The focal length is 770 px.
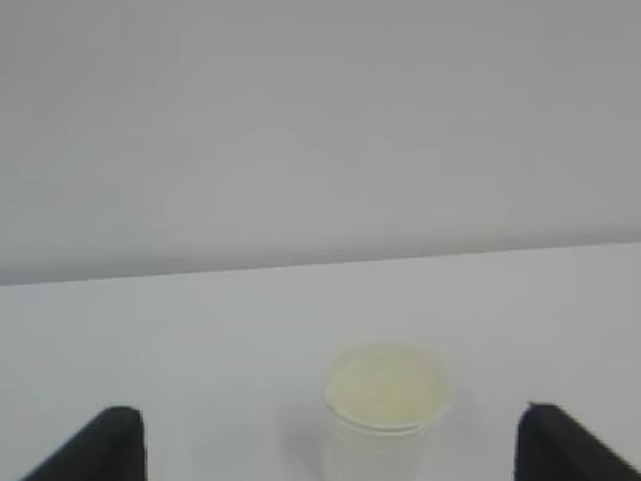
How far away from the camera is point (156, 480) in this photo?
0.463 meters

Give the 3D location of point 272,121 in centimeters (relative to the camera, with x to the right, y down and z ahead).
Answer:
(-3.7, -9.3, 60.6)

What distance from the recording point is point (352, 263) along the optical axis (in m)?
0.672

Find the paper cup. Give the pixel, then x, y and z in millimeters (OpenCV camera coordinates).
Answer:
(382, 428), at (32, 96, 394)

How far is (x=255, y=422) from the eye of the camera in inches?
20.02

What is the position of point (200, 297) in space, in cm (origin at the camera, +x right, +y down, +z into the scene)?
(-9.6, 4.6, 61.6)

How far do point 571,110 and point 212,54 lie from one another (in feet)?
0.979

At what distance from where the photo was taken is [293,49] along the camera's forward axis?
573 millimetres

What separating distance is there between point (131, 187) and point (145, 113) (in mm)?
68

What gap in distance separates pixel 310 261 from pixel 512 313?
0.185 meters

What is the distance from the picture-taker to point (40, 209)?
621 millimetres

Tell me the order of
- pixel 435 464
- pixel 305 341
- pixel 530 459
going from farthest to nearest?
pixel 305 341 → pixel 435 464 → pixel 530 459

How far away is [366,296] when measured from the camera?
631 mm

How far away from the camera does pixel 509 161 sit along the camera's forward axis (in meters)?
0.668

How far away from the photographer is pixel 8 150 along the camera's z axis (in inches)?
23.05

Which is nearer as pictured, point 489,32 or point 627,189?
point 489,32

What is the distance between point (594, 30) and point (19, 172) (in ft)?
1.495

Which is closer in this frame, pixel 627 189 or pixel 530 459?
pixel 530 459
